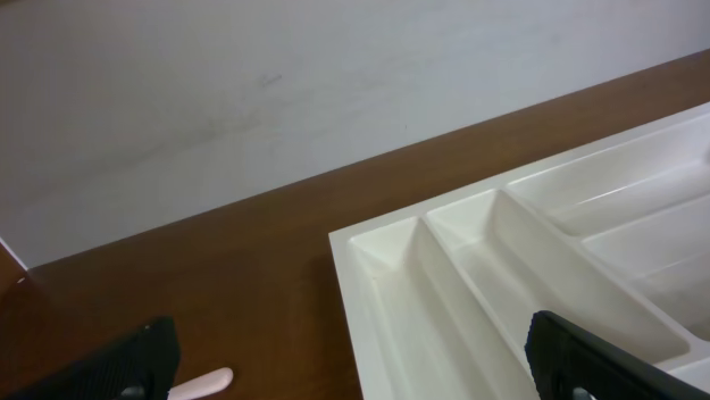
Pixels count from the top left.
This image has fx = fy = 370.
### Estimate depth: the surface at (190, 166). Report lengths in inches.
23.0 in.

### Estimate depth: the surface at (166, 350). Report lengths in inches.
3.5 in.

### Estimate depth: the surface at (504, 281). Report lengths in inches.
12.8 in.

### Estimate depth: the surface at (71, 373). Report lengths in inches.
2.5 in.

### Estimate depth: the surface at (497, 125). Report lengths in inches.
23.3 in.

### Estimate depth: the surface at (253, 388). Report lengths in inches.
11.7 in.

